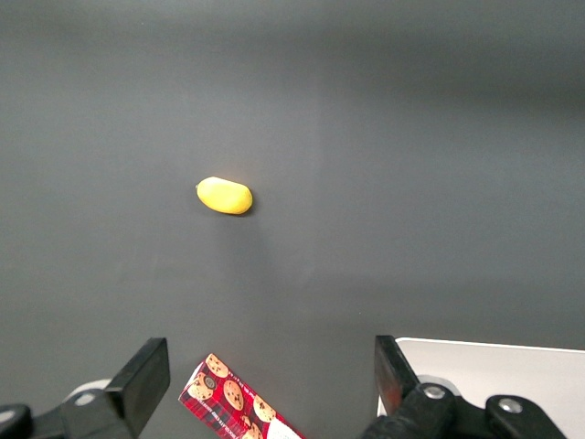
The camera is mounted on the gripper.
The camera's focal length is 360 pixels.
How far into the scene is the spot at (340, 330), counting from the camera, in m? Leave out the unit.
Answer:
0.580
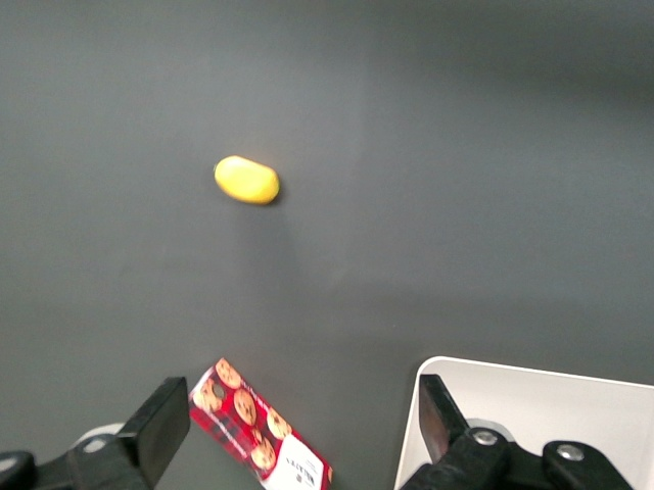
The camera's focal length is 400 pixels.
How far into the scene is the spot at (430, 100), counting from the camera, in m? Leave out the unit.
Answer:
0.517
